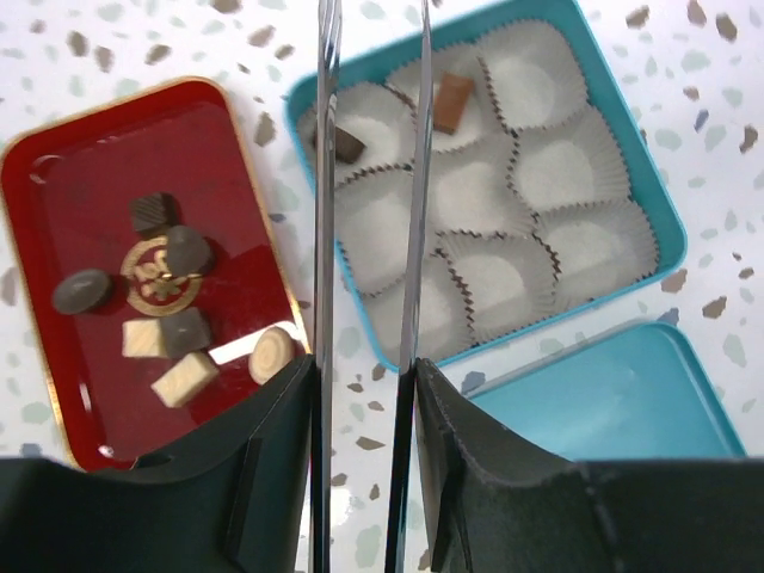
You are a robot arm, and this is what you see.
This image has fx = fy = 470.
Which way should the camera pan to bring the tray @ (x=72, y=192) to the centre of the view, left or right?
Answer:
left
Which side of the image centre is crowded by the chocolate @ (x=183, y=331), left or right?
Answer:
left
